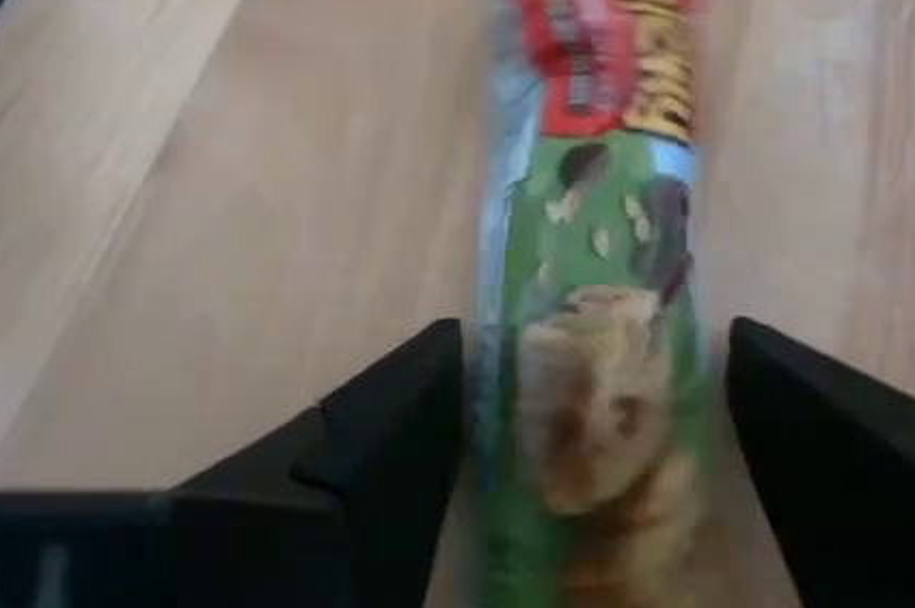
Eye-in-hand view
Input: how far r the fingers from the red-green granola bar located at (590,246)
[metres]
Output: Around 0.024 m to the red-green granola bar located at (590,246).
